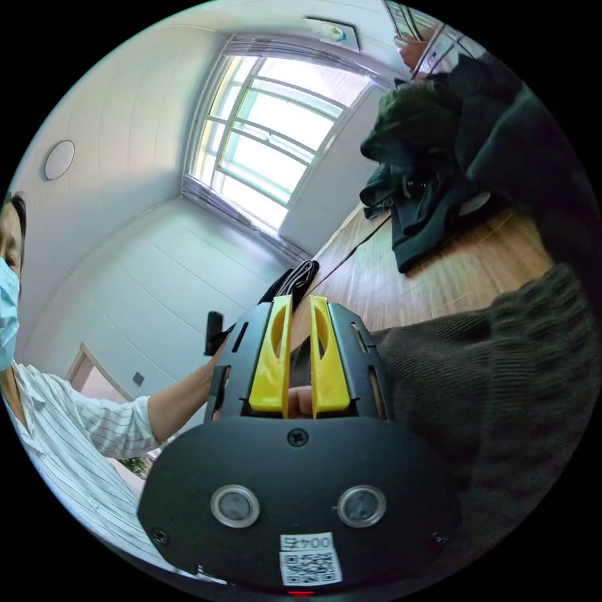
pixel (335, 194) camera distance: 5.9 ft
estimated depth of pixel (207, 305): 6.1 ft
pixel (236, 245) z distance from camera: 8.0 ft
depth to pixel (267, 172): 6.5 ft
